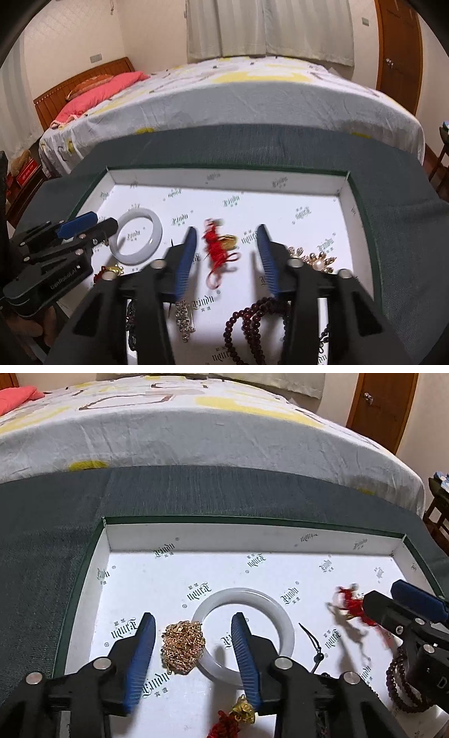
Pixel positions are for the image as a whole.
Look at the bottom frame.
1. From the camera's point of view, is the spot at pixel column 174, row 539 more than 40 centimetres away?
No
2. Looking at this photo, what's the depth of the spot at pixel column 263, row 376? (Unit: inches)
50.7 inches, roughly.
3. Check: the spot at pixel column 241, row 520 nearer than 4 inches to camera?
No
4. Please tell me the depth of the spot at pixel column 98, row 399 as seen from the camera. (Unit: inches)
It's roughly 18.5 inches from the lens.
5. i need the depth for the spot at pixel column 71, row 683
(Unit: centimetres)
Maybe 5.6 centimetres.
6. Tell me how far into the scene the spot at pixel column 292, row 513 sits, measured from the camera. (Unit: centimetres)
Around 29.5 centimetres.
